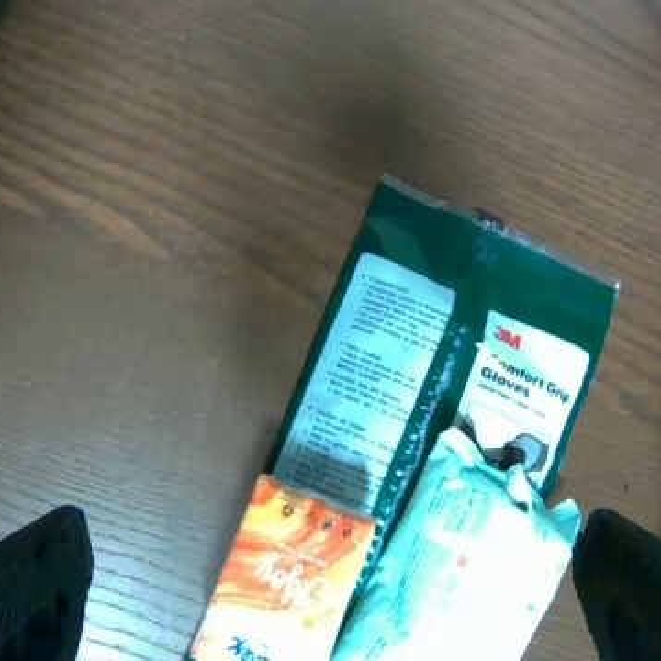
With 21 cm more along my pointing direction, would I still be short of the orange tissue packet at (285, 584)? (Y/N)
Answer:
N
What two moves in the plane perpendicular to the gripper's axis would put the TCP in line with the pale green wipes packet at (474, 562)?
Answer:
Move the gripper 6.1 cm to the right and 12.3 cm down.
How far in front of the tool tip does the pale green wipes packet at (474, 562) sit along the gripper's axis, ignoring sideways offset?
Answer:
Approximately 10.9 cm.
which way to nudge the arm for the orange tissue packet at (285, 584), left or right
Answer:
Hmm, left.
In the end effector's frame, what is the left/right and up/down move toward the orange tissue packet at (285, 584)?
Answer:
The alignment correction needed for the orange tissue packet at (285, 584) in the gripper's frame is 1.6 cm to the left and 11.8 cm down.
